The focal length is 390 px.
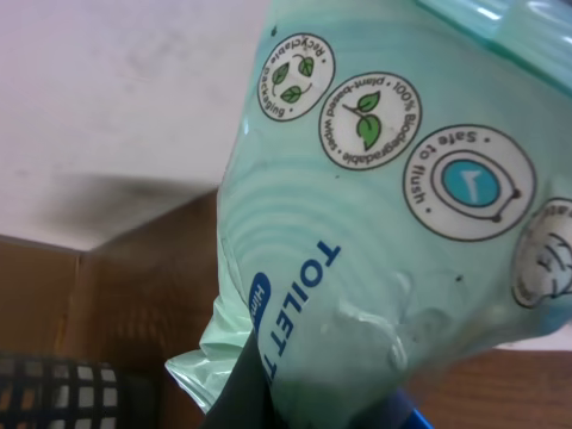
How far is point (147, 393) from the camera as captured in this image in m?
0.412

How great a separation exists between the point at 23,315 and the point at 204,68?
0.688m

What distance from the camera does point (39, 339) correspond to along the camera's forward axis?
722 millimetres

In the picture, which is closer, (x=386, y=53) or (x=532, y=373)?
(x=386, y=53)

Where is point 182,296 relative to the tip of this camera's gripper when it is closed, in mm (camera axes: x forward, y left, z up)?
(332, 115, -55)

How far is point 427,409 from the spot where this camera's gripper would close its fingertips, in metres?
0.141

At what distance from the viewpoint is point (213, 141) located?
13.09 inches

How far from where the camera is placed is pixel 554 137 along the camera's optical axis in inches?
3.11

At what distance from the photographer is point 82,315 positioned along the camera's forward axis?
2.244 ft

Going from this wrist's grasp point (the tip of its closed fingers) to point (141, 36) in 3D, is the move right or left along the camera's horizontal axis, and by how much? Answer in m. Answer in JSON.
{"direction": "left", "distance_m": 0.087}

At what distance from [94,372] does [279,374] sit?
0.391 m

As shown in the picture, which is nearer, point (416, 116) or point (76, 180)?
point (416, 116)

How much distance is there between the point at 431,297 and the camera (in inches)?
2.79

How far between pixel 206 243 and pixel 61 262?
50.8 centimetres

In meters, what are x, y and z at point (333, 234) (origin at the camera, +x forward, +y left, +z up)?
(0.077, -0.009, -0.004)

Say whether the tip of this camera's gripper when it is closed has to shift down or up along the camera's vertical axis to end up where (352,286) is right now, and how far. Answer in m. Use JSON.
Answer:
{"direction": "up", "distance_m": 0.021}

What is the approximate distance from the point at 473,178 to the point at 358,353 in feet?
0.136

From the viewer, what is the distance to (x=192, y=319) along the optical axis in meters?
0.399

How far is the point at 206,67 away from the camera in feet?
0.801

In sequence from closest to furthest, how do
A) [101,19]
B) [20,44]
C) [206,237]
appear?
[101,19], [20,44], [206,237]

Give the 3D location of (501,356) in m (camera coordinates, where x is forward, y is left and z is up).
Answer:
(0.179, -0.102, -0.067)

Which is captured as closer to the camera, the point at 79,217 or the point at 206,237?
the point at 206,237

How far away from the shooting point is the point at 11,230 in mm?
678

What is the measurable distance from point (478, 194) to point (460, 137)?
0.013 meters

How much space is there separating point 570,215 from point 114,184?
0.444 meters

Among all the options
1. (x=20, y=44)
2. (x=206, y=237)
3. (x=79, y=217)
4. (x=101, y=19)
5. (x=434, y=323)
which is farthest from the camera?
(x=79, y=217)

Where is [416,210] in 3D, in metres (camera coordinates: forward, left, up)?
(0.076, -0.026, 0.001)
